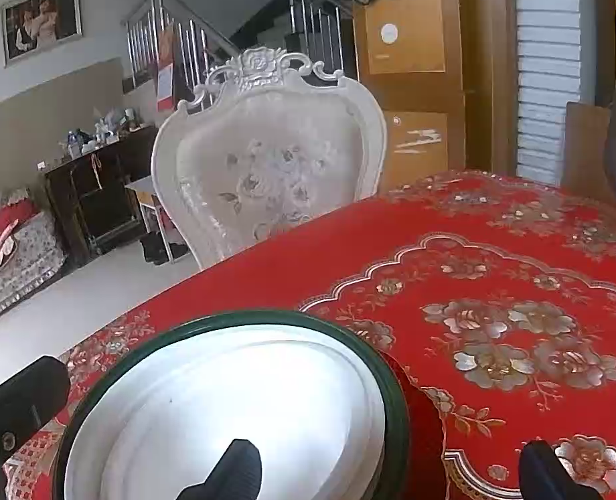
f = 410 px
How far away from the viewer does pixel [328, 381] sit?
18.3 centimeters

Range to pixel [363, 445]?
13.7 centimeters

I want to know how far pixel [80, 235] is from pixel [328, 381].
320.5 centimeters

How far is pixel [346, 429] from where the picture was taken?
15.9 centimeters

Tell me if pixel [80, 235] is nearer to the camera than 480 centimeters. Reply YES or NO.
YES

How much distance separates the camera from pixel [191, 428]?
19.4 centimeters

